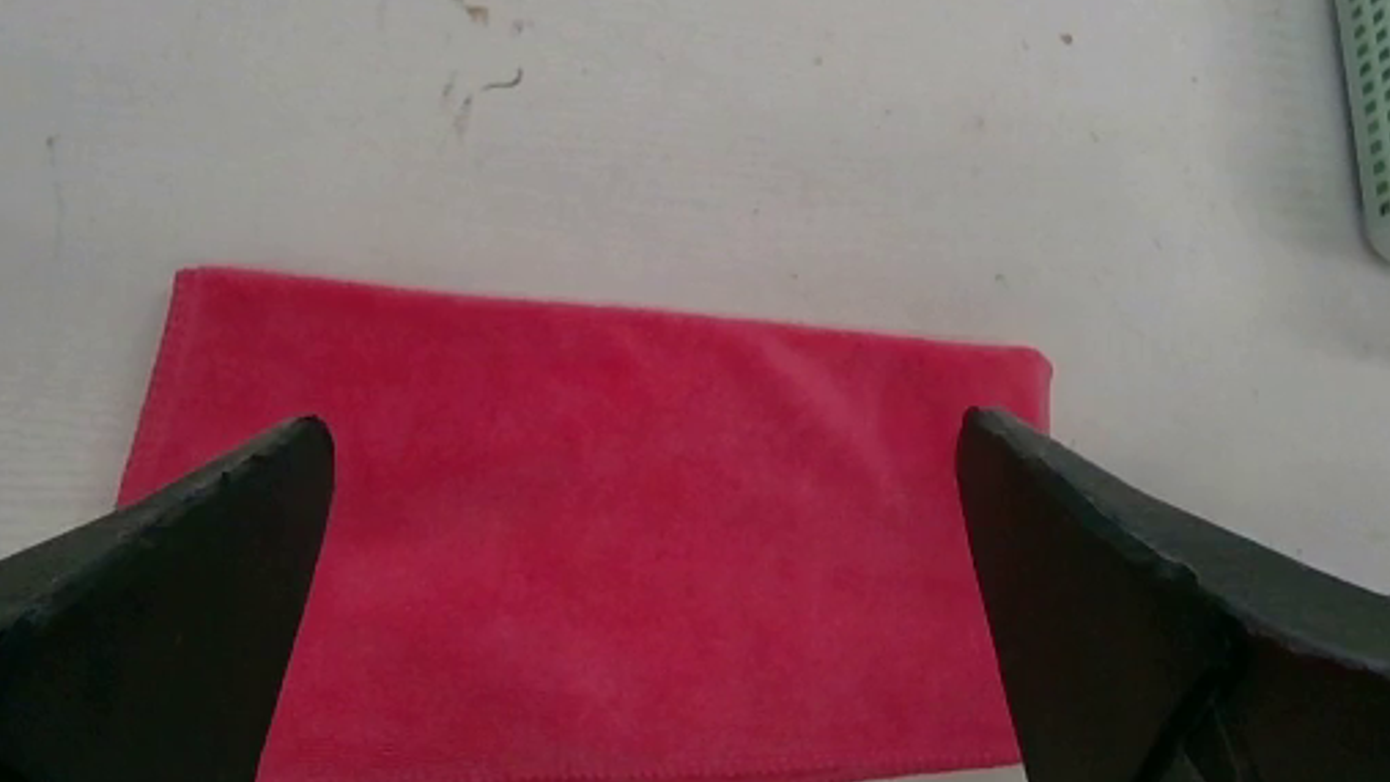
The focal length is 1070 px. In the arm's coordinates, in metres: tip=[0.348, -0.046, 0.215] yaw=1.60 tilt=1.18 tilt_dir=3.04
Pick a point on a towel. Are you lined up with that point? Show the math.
Towel: pixel (648, 555)
Spot straight below the gripper: (469, 523)
Error right in the image ≈ 0.057 m
Error up in the image ≈ -0.009 m
Image right, in the arm's axes = (cos(yaw), sin(yaw)) = (cos(1.60), sin(1.60)) = (-0.029, 1.000)
Image up, in the arm's axes = (-sin(yaw), cos(yaw)) = (-1.000, -0.029)
Move = error right × image right + error up × image up = 0.057 × (-0.029, 1.000) + (-0.009) × (-1.000, -0.029) = (0.007, 0.057) m
Target = tip + move = (0.348, -0.046) + (0.007, 0.057) = (0.355, 0.011) m
Distance to move = √(0.007² + 0.057²) = 0.057 m
Lined up (within 0.02 m)? 0.057 ≥ 0.02, so no
